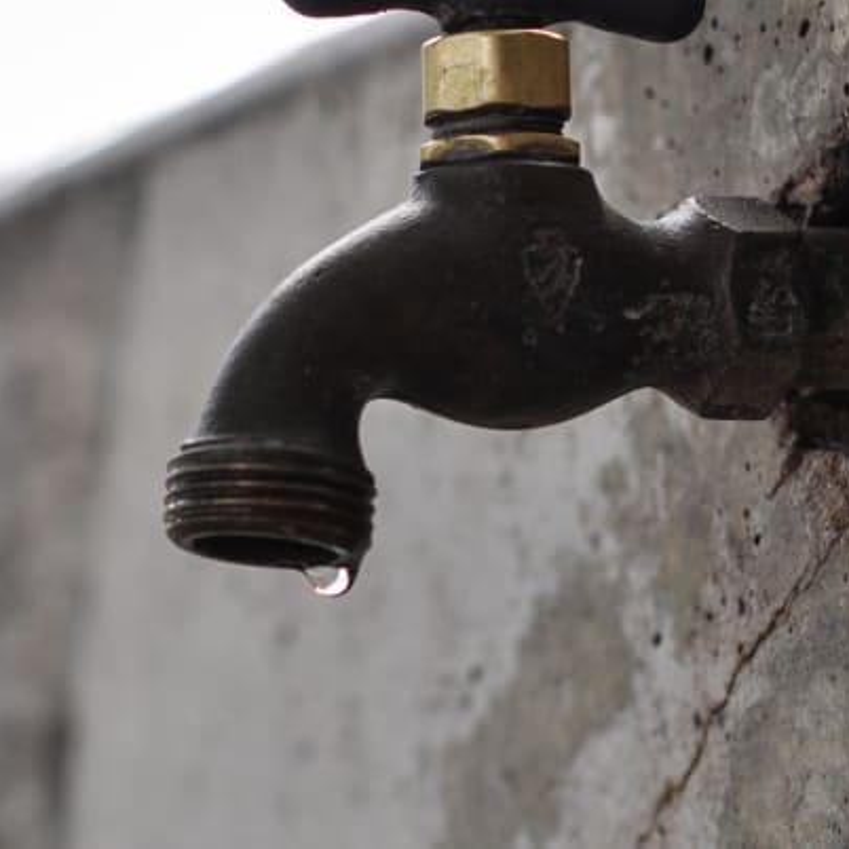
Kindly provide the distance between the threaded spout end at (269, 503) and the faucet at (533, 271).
5.0 centimeters
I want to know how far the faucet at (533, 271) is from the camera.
49.1 centimeters
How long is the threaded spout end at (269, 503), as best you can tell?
2.6 centimeters
